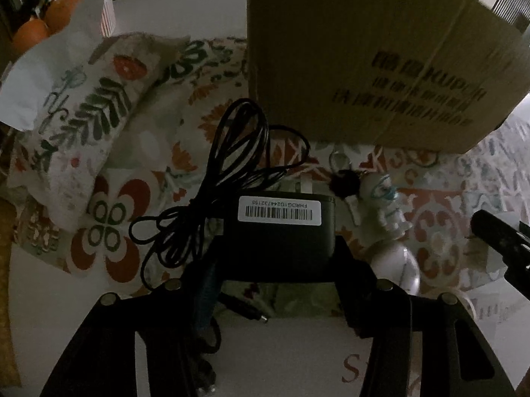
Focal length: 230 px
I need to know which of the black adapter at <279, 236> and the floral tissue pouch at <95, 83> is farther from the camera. the floral tissue pouch
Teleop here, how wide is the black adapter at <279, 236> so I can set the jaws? 2.0 in
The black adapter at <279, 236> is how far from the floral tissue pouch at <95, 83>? 7.4 in
